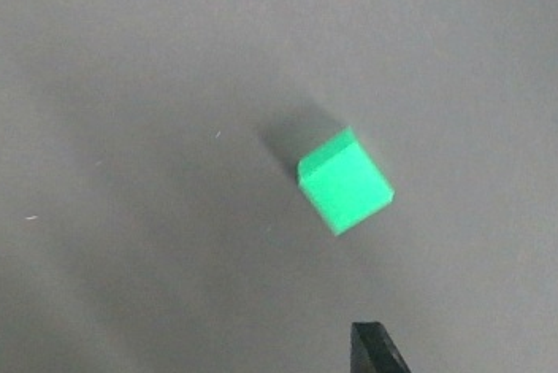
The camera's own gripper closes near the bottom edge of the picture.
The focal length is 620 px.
- I need the approach-axis distance from the fingertips to the green cube. [m] Answer in JSON.
- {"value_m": 0.150}
- Exercise: find the lateral displacement from the fingertips to the green cube. [m] Answer in JSON. Count right as positive.
- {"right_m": 0.078}
- Estimate the vertical offset, in the gripper's frame, from the end-effector axis to the green cube. [m] Answer in JSON. Positive means up.
- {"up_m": 0.021}
